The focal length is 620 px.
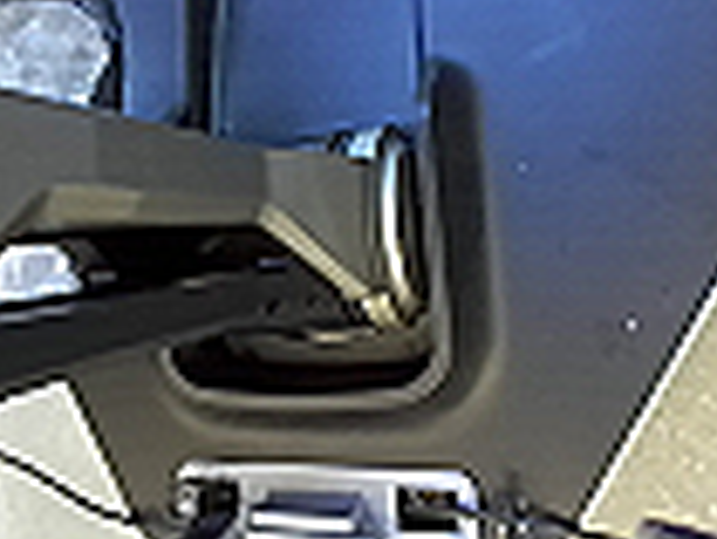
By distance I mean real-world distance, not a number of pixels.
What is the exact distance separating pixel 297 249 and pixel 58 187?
5.02 inches

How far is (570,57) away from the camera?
36.6 centimetres

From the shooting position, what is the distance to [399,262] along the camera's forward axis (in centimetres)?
32.5

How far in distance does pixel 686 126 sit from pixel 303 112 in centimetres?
25.8

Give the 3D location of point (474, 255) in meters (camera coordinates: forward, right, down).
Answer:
(0.375, 0.071, -0.008)

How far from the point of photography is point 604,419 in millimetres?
352

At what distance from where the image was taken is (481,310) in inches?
14.68

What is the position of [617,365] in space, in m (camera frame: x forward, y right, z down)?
(0.350, 0.147, 0.054)

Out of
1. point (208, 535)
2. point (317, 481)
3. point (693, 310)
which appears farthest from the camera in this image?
point (317, 481)

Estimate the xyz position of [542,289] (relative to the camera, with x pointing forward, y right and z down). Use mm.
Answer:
(363, 109, 12)

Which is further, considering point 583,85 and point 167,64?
point 167,64

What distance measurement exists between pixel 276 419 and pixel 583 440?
7.90 inches

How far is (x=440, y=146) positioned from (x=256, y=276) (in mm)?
168

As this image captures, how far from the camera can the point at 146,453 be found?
48.1cm

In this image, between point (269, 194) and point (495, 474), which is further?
point (495, 474)

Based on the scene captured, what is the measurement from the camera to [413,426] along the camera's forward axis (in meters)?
0.387

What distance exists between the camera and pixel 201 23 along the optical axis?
495 millimetres

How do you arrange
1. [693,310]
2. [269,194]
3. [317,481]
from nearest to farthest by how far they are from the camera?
[269,194] → [693,310] → [317,481]

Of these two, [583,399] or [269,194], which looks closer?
[269,194]

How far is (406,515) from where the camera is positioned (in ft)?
1.258

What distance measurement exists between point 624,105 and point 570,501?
0.233 m

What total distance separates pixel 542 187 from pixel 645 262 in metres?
0.071

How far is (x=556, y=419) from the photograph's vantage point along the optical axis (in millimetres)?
360
